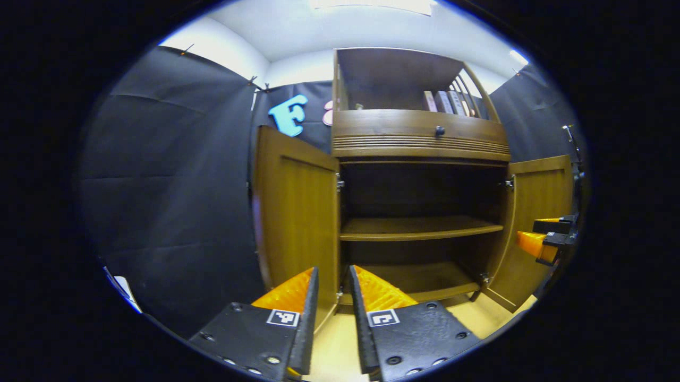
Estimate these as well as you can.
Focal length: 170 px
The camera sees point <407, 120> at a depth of 15 inches.
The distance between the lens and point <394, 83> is 27 inches.
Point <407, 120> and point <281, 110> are 34 inches apart.
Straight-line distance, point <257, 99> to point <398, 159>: 43 inches.
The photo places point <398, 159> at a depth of 15 inches.
